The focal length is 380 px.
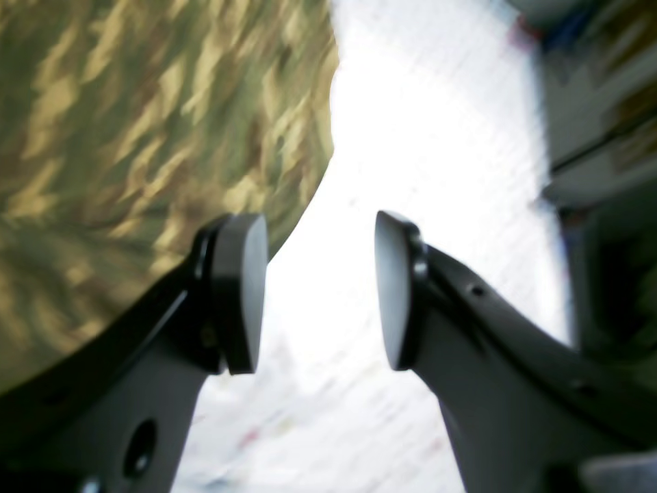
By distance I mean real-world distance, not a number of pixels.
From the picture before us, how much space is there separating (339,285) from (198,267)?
250 mm

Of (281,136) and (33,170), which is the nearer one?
(33,170)

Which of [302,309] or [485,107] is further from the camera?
[485,107]

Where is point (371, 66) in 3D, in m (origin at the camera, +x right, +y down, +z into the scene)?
(0.051, -0.214, 0.450)

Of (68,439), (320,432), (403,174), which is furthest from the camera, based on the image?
(403,174)

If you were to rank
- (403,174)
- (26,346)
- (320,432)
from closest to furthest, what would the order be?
(26,346)
(320,432)
(403,174)

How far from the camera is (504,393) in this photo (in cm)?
6.3

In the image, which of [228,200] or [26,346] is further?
[228,200]

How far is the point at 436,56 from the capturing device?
1.730ft

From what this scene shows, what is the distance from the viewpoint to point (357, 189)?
0.37 metres

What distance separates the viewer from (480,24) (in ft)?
2.06

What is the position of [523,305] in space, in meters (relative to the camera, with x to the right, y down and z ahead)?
(0.230, 0.070, 0.450)

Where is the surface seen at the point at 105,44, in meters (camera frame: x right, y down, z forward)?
(-0.172, -0.155, 0.281)

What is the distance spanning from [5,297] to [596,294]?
599 millimetres

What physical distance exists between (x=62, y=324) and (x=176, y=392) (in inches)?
7.24

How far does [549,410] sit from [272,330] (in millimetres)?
248

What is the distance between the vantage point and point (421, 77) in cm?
49.3

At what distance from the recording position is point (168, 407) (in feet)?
0.24

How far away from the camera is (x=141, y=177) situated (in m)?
0.27

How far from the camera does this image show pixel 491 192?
1.588 feet

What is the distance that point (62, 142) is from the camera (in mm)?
245

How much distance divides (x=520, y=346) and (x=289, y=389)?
0.804 feet

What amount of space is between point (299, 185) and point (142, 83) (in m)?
0.15
